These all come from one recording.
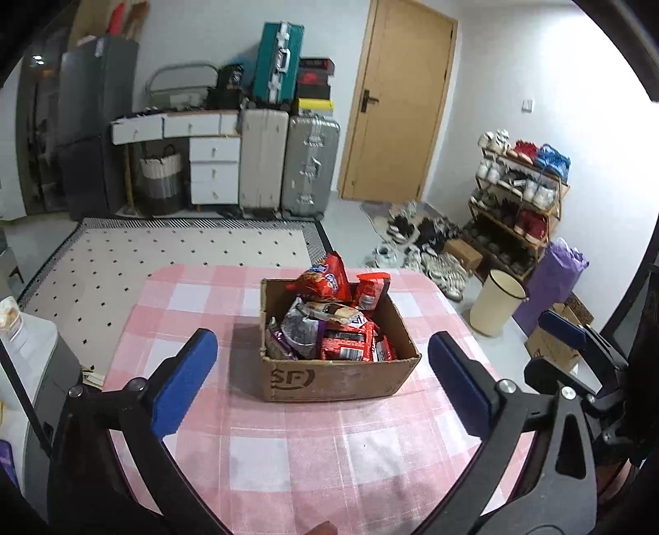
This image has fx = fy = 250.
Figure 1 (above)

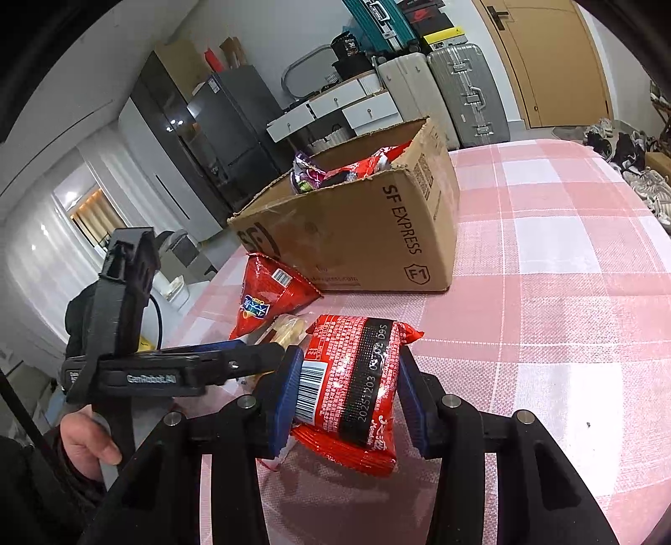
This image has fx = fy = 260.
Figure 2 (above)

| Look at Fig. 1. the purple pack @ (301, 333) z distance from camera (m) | 0.39 |
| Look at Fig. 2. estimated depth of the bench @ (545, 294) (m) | 0.15 |
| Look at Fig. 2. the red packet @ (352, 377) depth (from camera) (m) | 0.11 |
